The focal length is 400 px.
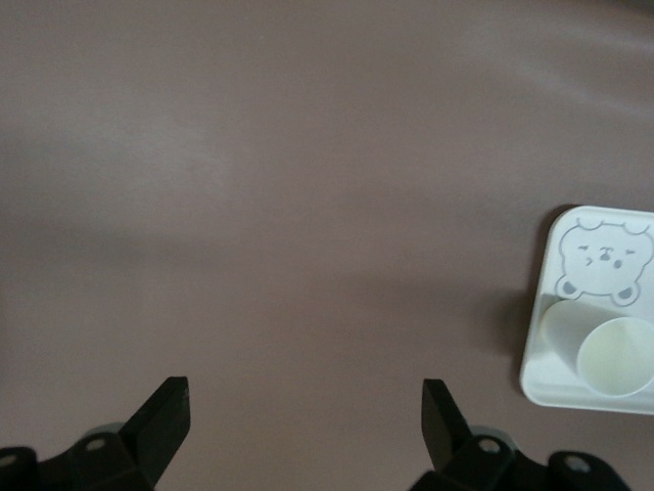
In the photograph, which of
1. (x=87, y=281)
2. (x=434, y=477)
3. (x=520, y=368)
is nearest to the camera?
(x=434, y=477)

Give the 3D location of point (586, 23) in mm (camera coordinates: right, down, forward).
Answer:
(245, -217, 376)

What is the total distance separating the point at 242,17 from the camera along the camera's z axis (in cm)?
36.9

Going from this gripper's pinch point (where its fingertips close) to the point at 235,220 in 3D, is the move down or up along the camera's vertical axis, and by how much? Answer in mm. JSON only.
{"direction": "up", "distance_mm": 92}

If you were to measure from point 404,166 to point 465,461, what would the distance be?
33.1cm

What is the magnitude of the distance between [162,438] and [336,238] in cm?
29.5

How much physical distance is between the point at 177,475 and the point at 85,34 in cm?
47.2

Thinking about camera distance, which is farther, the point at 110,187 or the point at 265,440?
the point at 265,440

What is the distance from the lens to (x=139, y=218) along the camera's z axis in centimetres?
40.0

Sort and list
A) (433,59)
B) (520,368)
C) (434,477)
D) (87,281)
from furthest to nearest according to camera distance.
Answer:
(520,368)
(87,281)
(433,59)
(434,477)

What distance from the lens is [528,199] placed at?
0.41 metres

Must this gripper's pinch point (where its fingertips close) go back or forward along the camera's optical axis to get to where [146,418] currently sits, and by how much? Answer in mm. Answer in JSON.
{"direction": "back", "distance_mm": 46}

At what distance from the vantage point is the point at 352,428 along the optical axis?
0.45m

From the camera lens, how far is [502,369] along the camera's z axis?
43.8 centimetres

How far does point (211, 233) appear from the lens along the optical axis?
404 mm

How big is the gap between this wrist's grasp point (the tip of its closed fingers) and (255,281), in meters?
0.26

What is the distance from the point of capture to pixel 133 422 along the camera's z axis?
11.7cm

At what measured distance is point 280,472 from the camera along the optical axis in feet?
1.49

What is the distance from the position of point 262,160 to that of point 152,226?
131mm

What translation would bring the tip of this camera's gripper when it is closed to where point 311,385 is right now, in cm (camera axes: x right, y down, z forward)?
(-1.1, 8.6, 27.1)

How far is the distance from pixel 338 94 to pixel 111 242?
274 millimetres

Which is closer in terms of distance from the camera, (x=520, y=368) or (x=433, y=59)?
(x=433, y=59)

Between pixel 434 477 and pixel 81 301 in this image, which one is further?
pixel 81 301

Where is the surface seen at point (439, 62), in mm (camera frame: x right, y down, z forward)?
(106, -180, 380)

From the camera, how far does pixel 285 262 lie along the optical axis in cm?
41.1

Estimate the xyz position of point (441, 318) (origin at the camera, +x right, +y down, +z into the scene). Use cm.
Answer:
(12.0, 7.4, 42.5)

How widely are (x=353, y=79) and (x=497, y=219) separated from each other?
20.2cm
